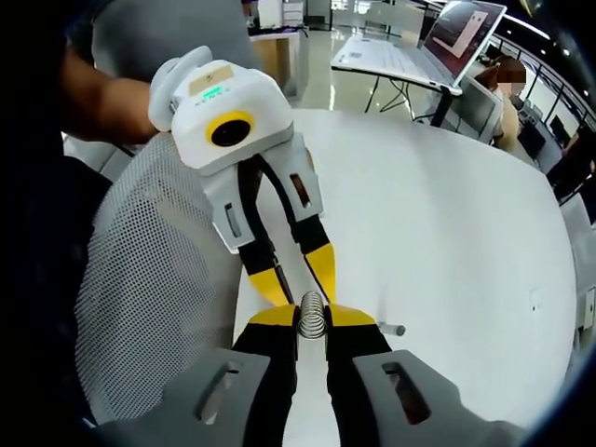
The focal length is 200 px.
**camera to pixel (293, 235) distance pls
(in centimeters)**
14 cm

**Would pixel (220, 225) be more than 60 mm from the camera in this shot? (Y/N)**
Y

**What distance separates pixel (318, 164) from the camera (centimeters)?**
33 cm

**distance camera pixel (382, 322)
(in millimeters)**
207 mm

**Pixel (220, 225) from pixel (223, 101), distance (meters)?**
0.09 m

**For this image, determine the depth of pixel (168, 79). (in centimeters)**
7 cm

